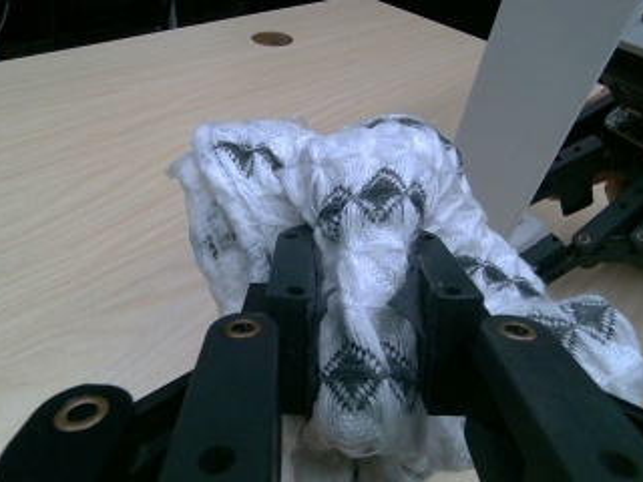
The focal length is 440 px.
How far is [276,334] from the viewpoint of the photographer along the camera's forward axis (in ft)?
0.224

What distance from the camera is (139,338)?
213mm

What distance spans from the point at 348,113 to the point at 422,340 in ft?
1.127

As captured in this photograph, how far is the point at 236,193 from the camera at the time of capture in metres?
0.117

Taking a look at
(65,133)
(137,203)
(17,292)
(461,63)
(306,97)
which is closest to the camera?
(17,292)

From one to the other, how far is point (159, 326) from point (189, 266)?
0.138ft

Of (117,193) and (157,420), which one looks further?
(117,193)

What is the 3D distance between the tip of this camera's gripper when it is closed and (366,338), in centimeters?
3.5

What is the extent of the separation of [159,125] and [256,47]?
0.195 meters

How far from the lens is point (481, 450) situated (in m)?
0.071

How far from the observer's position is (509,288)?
10.0cm

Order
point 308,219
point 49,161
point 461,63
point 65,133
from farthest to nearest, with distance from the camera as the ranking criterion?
1. point 461,63
2. point 65,133
3. point 49,161
4. point 308,219

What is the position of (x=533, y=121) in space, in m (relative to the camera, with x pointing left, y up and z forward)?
(-0.097, 0.055, 0.200)

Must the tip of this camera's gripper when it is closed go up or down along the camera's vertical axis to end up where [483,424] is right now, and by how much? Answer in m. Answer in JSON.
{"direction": "down", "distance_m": 0.023}

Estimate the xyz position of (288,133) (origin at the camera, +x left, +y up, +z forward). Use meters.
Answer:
(0.010, 0.033, 0.136)

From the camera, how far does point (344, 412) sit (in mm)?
75

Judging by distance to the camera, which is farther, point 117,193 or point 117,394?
point 117,193

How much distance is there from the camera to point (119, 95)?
0.387 meters

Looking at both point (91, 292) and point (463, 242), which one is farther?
point (91, 292)

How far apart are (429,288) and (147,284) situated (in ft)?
0.641

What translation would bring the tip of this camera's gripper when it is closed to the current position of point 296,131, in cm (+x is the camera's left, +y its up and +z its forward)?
(1.7, 4.2, 2.4)

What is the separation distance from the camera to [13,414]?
0.595 feet

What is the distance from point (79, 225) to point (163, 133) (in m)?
0.114

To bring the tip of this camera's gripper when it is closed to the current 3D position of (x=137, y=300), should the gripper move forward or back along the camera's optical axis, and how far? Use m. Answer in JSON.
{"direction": "forward", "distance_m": 0.116}

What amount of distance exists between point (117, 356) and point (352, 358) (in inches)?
6.51

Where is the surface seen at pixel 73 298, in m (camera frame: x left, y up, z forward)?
(0.130, -0.030, 0.226)

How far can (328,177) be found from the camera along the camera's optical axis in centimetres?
9.9
